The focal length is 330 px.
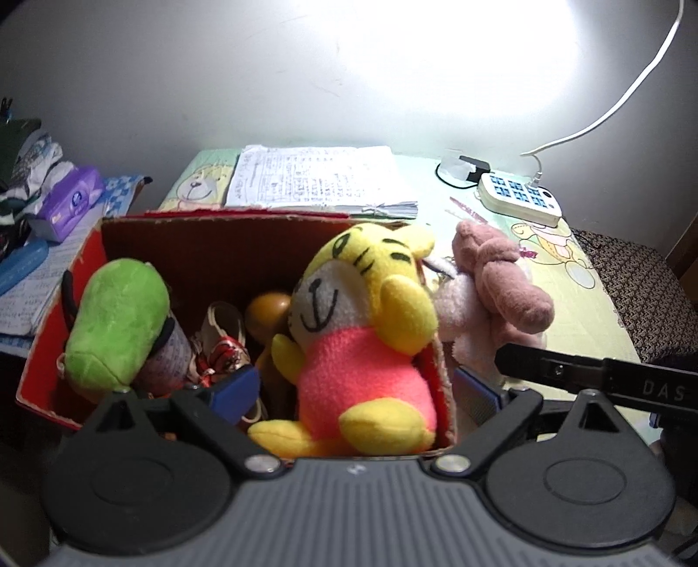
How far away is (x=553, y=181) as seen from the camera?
2.251ft

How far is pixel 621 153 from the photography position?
604 millimetres

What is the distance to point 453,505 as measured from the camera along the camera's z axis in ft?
0.158

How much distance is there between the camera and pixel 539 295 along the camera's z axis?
227 millimetres

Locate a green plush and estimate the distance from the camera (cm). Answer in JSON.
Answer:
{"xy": [116, 318], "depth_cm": 18.3}

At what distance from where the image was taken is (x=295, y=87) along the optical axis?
1.656 feet

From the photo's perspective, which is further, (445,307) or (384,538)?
(445,307)

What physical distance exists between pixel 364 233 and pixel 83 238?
19.57 inches

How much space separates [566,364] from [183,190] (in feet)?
1.847

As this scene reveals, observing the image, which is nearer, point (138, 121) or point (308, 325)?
point (308, 325)

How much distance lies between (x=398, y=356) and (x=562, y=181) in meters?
0.775

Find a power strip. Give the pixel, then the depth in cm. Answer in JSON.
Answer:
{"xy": [519, 196], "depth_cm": 53.5}

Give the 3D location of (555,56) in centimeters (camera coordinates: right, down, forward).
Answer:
(39.7, -47.4, 44.0)

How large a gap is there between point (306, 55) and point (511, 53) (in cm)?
38.8

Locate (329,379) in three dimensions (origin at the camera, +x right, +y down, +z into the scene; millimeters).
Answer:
(-18, 53, 187)

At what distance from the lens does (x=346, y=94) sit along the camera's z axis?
52.7 cm

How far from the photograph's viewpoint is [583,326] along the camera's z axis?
15.52 inches

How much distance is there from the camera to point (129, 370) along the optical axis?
0.179 m

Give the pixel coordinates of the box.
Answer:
(57, 331)

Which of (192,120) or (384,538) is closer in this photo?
(384,538)

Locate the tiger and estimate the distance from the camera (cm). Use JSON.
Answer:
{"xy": [362, 331], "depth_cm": 19.4}
